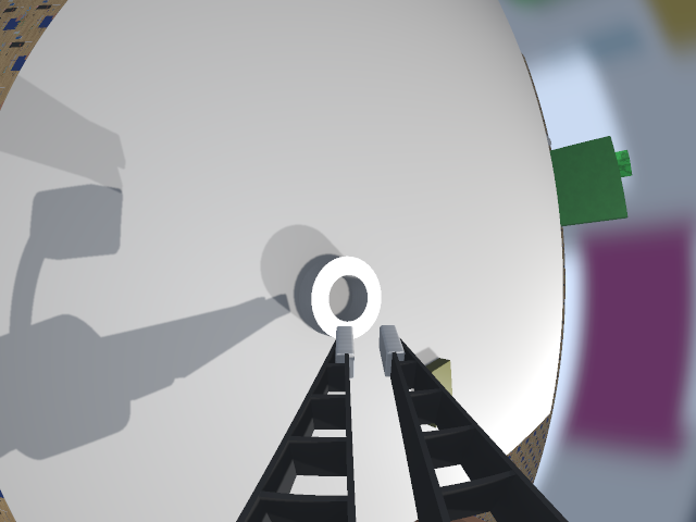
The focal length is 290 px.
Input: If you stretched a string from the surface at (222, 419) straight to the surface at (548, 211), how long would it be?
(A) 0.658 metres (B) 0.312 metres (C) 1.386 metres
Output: A
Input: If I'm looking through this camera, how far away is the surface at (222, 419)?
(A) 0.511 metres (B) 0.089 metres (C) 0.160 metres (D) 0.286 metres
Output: C
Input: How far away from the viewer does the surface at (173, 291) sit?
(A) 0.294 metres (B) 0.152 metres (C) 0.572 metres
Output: B
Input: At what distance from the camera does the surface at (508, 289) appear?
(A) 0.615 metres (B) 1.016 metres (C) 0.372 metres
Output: C
